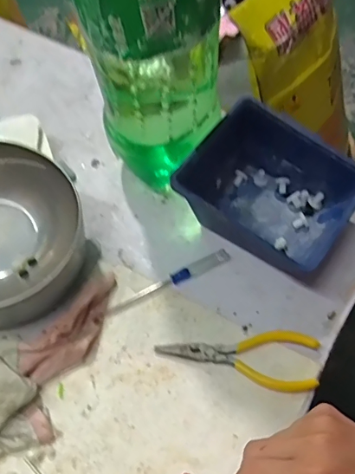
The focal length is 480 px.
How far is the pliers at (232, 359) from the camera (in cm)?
38.6
